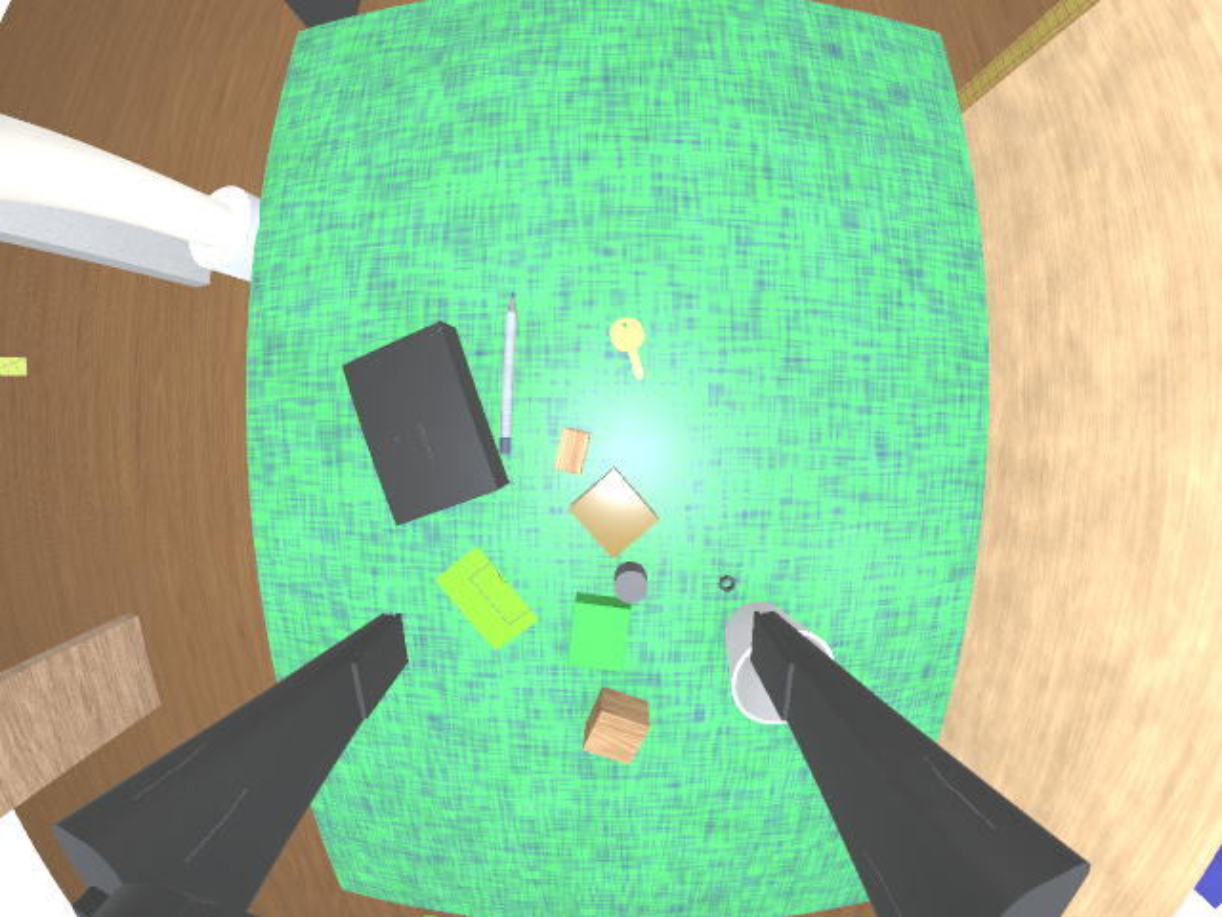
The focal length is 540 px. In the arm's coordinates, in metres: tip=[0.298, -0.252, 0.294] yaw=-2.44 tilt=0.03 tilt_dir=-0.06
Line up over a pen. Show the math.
Pen: at (508, 377)
Going straight down, the gripper lands at: (605, 486)
Gap right in the picture: about -0.079 m
Gap up in the picture: about 0.090 m
Picture right, in the arm's axes = (cos(yaw), sin(yaw)) = (cos(-2.44), sin(-2.44)) = (-0.764, -0.645)
Picture up, in the arm's axes = (-sin(yaw), cos(yaw)) = (0.645, -0.764)
Move = gap right * picture right + gap up * picture up = -0.079 * (-0.764, -0.645) + 0.090 * (0.645, -0.764) = (0.118, -0.018) m
Goal = tip + move = (0.298, -0.252) + (0.118, -0.018) = (0.416, -0.270) m
Length of the move = sqrt(0.118^2 + (-0.018)^2) = 0.119 m
Lined up before the move (within 0.02 m)? 0.119 >= 0.02, so no
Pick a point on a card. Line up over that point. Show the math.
Card: at (485, 598)
Going straight down, the gripper lands at: (605, 486)
Gap right in the picture: about -0.110 m
Gap up in the picture: about -0.104 m
Picture right, in the arm's axes = (cos(yaw), sin(yaw)) = (cos(-2.44), sin(-2.44)) = (-0.764, -0.645)
Picture up, in the arm's axes = (-sin(yaw), cos(yaw)) = (0.645, -0.764)
Move = gap right * picture right + gap up * picture up = -0.110 * (-0.764, -0.645) + (-0.104) * (0.645, -0.764) = (0.017, 0.150) m
Goal = tip + move = (0.298, -0.252) + (0.017, 0.150) = (0.315, -0.102) m
Length of the move = sqrt(0.017^2 + 0.150^2) = 0.151 m
Lined up before the move (within 0.02 m)? 0.151 >= 0.02, so no
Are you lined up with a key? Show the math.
Key: at (629, 341)
Going straight down, the gripper lands at: (605, 486)
Gap right in the picture: about 0.021 m
Gap up in the picture: about 0.118 m
Picture right, in the arm's axes = (cos(yaw), sin(yaw)) = (cos(-2.44), sin(-2.44)) = (-0.764, -0.645)
Picture up, in the arm's axes = (-sin(yaw), cos(yaw)) = (0.645, -0.764)
Move = gap right * picture right + gap up * picture up = 0.021 * (-0.764, -0.645) + 0.118 * (0.645, -0.764) = (0.060, -0.104) m
Goal = tip + move = (0.298, -0.252) + (0.060, -0.104) = (0.358, -0.356) m
Length of the move = sqrt(0.060^2 + (-0.104)^2) = 0.120 m
Lined up (within 0.02 m)? 0.120 >= 0.02, so no
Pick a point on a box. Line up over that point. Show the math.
Box: at (424, 423)
Going straight down, the gripper lands at: (605, 486)
Gap right in the picture: about -0.141 m
Gap up in the picture: about 0.055 m
Picture right, in the arm's axes = (cos(yaw), sin(yaw)) = (cos(-2.44), sin(-2.44)) = (-0.764, -0.645)
Picture up, in the arm's axes = (-sin(yaw), cos(yaw)) = (0.645, -0.764)
Move = gap right * picture right + gap up * picture up = -0.141 * (-0.764, -0.645) + 0.055 * (0.645, -0.764) = (0.143, 0.049) m
Goal = tip + move = (0.298, -0.252) + (0.143, 0.049) = (0.441, -0.203) m
Length of the move = sqrt(0.143^2 + 0.049^2) = 0.151 m
Lined up before the move (within 0.02 m)? 0.151 >= 0.02, so no
